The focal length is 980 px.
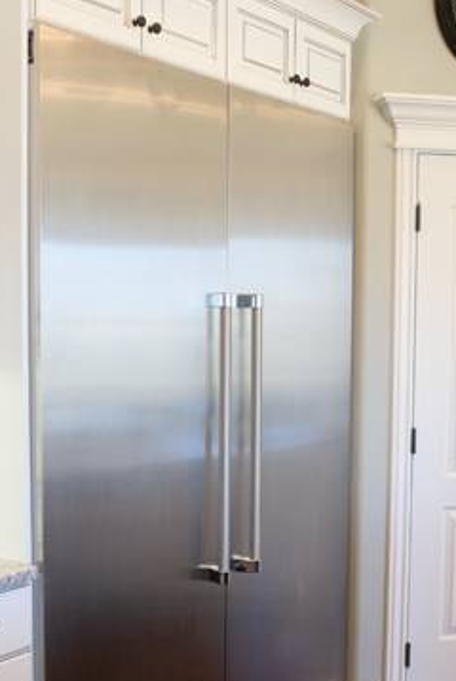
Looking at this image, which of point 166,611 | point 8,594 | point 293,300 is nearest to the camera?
point 8,594

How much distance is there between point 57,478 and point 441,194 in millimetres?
1882

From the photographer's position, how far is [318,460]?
3304 millimetres

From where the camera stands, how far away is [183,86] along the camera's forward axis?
2704 millimetres

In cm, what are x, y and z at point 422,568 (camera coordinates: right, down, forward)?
(72, 84, 356)

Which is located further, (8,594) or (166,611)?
(166,611)

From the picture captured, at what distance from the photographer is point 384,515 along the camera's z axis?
352 centimetres

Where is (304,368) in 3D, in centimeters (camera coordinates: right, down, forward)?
(25, 9, 322)

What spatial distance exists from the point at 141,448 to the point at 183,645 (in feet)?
2.01

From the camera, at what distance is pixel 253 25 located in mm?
3005

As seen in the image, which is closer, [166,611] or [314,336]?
[166,611]

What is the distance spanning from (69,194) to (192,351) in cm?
60

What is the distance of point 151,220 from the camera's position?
8.53ft

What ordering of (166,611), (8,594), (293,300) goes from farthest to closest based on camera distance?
(293,300)
(166,611)
(8,594)

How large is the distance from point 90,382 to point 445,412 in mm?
1613

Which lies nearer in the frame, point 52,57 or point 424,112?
point 52,57

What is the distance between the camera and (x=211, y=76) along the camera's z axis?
9.27 feet

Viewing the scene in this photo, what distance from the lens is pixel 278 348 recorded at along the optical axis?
10.2 feet

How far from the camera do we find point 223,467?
2845 mm

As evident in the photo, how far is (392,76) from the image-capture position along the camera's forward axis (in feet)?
11.5

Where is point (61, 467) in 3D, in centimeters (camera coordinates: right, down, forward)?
(-40, 31, 235)

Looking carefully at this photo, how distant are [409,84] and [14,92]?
1.70m

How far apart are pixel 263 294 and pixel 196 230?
366 millimetres
